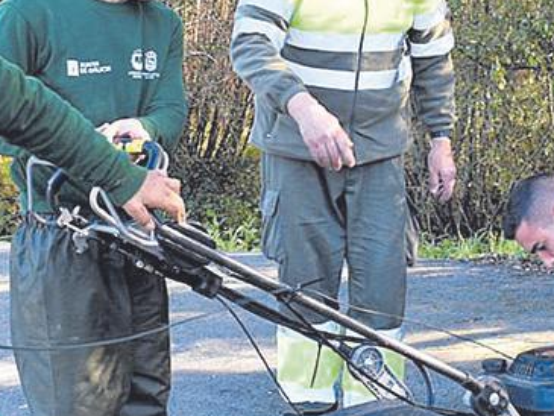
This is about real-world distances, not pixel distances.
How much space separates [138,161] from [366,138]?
184cm

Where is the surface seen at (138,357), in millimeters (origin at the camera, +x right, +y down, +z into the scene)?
(-441, 477, 4535)

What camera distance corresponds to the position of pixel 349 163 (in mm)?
5304

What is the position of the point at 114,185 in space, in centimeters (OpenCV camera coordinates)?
(-43, -6, 379)

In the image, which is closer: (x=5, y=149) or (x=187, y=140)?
(x=5, y=149)

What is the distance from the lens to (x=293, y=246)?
5.82 m

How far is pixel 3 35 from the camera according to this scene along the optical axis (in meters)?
4.36

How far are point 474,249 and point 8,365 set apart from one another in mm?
4082

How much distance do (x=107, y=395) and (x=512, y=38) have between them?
229 inches

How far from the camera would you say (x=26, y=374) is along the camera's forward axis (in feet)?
14.4

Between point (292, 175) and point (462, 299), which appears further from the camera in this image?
point (462, 299)

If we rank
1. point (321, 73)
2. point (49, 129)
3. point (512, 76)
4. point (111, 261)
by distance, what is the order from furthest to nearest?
point (512, 76), point (321, 73), point (111, 261), point (49, 129)

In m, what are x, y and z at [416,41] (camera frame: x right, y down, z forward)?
(0.60, -0.71, 6.04)

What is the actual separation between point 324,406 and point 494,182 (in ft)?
17.4

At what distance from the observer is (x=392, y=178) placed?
5.91m

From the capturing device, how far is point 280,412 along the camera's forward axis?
21.0ft

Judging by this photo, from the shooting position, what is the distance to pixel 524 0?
9828 mm

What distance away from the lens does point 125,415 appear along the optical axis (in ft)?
15.0

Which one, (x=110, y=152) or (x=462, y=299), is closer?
(x=110, y=152)

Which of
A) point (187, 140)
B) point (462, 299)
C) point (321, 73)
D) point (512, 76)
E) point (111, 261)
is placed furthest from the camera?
point (187, 140)

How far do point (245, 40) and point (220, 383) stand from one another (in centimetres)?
203

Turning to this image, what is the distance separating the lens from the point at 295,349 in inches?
231

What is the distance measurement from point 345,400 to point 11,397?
1.85m
